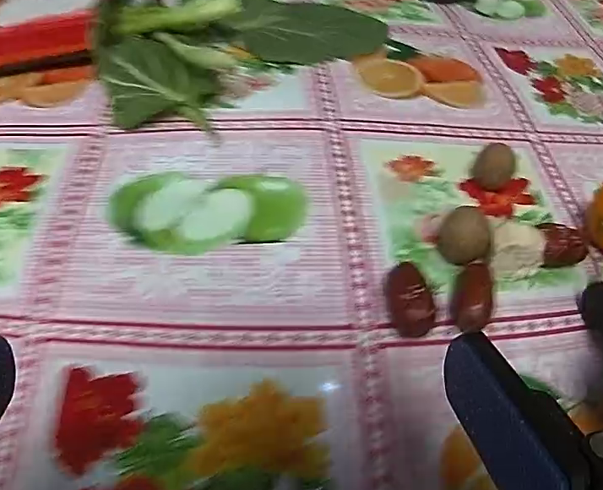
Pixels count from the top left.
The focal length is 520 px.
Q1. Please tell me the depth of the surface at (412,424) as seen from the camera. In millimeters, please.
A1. Estimated at 165 millimeters.

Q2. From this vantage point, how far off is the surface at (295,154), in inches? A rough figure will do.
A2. Depth: 10 inches.

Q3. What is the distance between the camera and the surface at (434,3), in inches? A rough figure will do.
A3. Estimated at 16 inches.

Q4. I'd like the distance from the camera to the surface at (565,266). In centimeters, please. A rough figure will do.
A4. The surface at (565,266) sits about 21 centimeters away.

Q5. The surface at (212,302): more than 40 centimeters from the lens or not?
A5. no

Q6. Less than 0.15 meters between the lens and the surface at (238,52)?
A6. no

